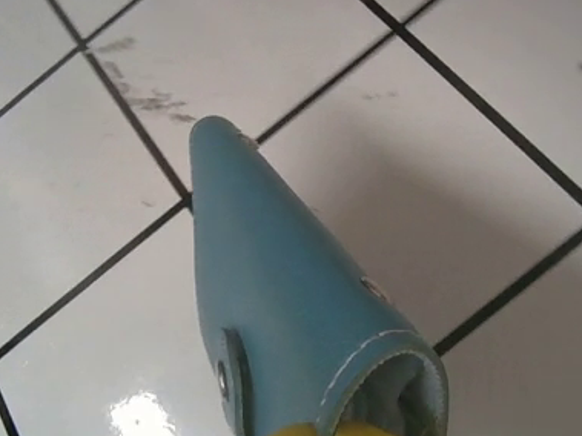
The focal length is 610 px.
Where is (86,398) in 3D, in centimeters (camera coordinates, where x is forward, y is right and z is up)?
(21.2, -7.1, -6.3)

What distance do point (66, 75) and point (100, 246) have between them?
86 millimetres

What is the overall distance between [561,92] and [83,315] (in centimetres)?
18.4

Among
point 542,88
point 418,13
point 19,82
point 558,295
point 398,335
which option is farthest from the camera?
point 19,82

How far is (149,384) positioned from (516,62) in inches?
6.54

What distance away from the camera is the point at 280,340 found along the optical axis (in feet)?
0.359

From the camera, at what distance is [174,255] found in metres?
0.221

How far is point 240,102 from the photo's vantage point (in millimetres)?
235

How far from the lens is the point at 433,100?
8.24 inches

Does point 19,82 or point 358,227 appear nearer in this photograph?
point 358,227

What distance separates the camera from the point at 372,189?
8.08 inches

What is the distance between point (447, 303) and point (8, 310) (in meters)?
0.166

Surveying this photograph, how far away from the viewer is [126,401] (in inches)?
8.15

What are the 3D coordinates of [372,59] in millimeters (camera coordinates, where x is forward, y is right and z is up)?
(223, 30, 58)

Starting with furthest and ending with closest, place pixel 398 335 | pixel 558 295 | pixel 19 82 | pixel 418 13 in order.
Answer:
pixel 19 82, pixel 418 13, pixel 558 295, pixel 398 335

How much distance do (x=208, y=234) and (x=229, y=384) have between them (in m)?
0.037

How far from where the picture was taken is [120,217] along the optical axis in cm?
23.5

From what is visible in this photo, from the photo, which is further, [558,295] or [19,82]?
[19,82]

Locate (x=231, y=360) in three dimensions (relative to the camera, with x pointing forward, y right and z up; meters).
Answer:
(0.133, -0.013, -0.031)

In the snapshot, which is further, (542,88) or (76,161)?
(76,161)

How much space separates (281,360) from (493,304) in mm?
95

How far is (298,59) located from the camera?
23.4 centimetres

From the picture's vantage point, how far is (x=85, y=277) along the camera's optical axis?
231 mm
